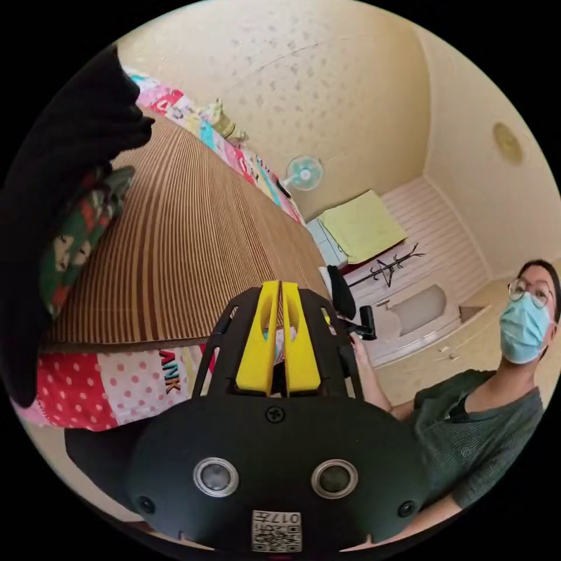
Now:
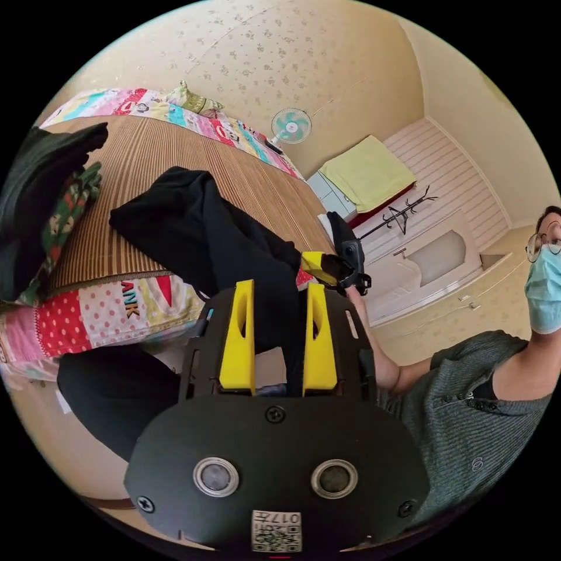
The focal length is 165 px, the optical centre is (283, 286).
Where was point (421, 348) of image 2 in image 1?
[404, 395]
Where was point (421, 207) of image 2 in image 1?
[407, 262]
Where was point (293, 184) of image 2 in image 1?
[299, 232]
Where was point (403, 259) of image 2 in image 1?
[386, 310]
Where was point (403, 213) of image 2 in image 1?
[390, 267]
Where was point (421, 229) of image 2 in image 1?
[406, 282]
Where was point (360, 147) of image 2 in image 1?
[358, 200]
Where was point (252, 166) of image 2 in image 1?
[270, 211]
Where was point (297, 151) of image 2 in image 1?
[304, 198]
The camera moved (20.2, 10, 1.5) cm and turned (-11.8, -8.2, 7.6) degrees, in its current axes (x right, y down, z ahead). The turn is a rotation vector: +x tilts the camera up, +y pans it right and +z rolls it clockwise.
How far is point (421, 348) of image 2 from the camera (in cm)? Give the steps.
Same point in image 1: (404, 395)
Lens distortion: too large to triangulate
Depth ≈ 111.2 cm
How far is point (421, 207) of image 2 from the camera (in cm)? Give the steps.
Same point in image 1: (407, 262)
Lens distortion: too large to triangulate
Depth ≈ 218.0 cm
